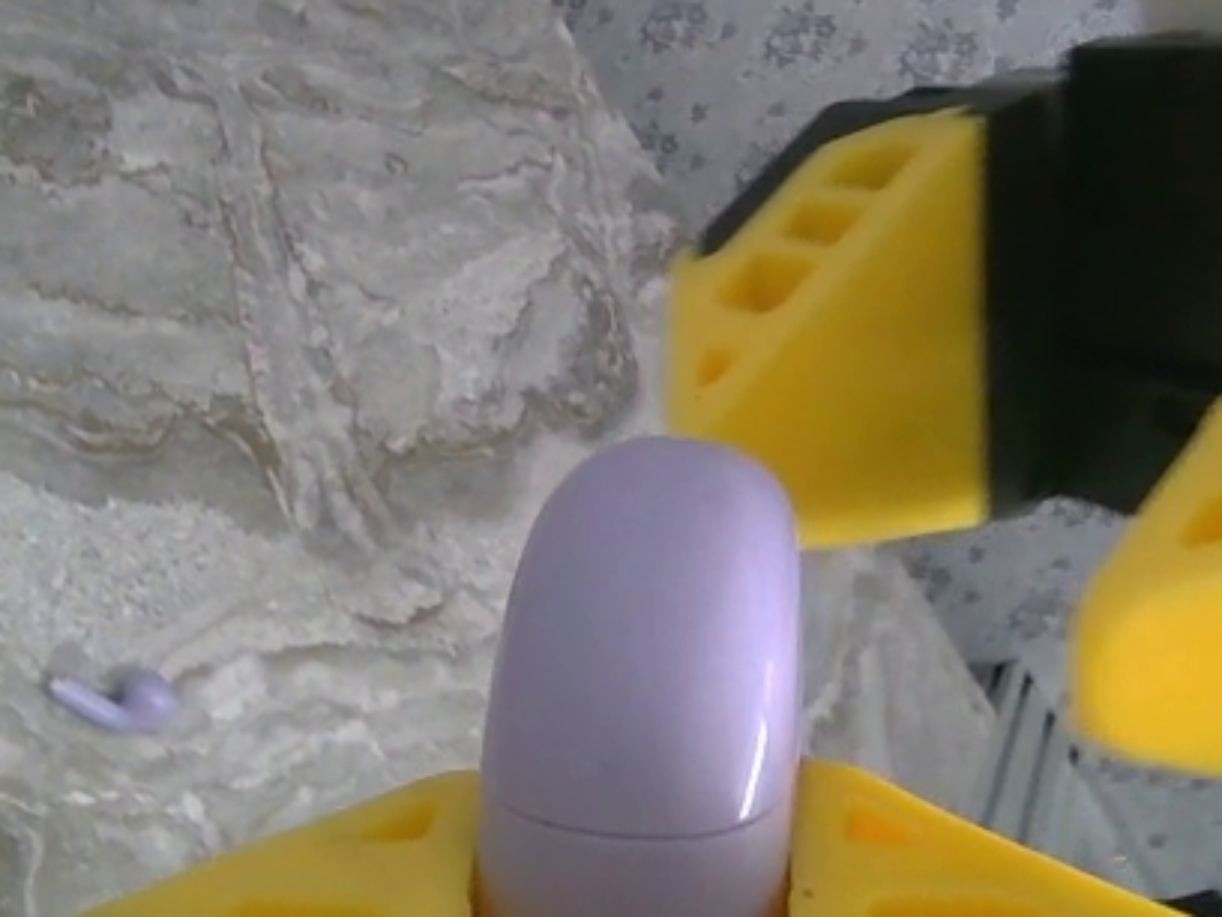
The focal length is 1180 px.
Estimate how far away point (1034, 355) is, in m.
0.168
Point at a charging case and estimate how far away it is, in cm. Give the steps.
Position in the image: (639, 636)
Endpoints: (483, 759), (794, 781)
Span in pixels = sqrt((794 - 483)**2 + (781 - 759)**2) = 312 px
Actual span ~ 1.9 cm
Depth = focal length * actual span / span in pixels = 1180 * 1.9 / 312 = 7.2 cm
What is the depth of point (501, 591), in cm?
44.9
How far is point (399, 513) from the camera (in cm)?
42.7
